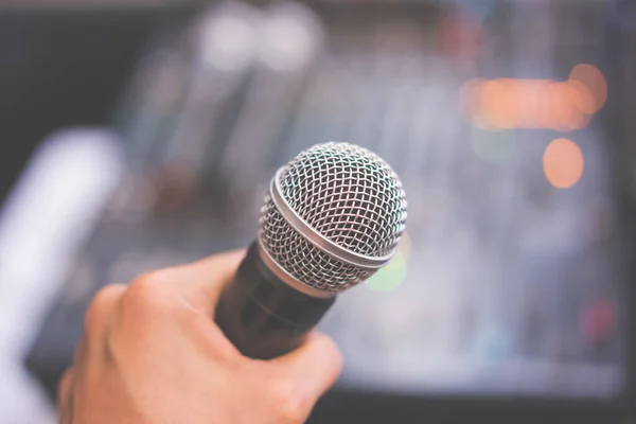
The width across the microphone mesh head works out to 5.2 cm.
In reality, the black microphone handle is 3.5 cm wide.
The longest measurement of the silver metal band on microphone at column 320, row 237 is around 4.5 cm.
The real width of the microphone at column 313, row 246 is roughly 4.4 cm.
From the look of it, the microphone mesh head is 33.0 cm from the camera.
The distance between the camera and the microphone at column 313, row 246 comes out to 32.8 cm.
